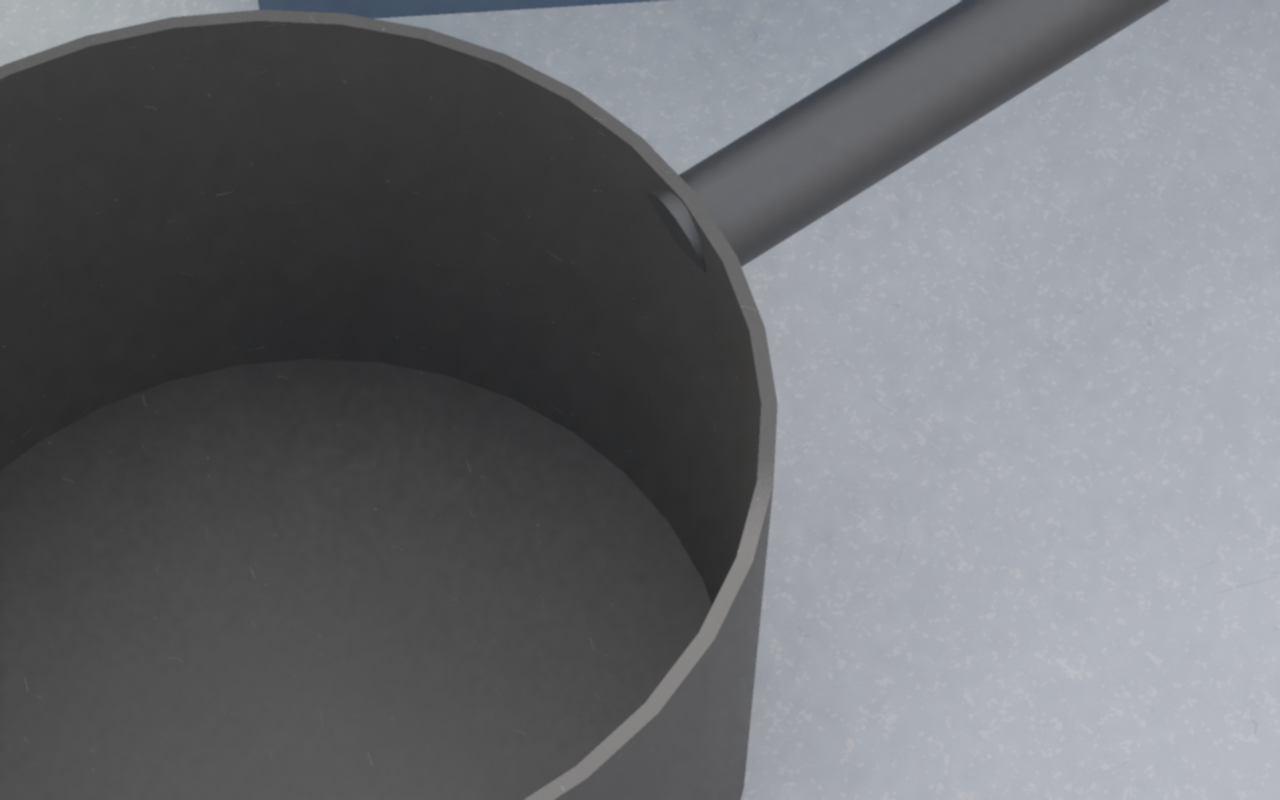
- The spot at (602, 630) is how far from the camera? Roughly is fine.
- 67 cm
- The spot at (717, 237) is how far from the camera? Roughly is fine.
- 59 cm
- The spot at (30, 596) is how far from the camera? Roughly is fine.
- 68 cm
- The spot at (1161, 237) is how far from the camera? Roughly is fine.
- 74 cm
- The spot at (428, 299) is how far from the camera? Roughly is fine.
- 69 cm
